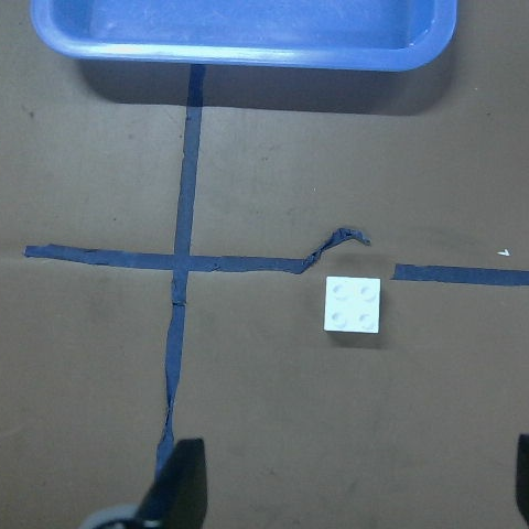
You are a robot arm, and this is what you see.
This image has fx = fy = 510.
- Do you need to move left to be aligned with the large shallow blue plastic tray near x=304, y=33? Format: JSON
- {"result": true}
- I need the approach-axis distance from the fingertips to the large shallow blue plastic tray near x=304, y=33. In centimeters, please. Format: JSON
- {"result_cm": 20.1}
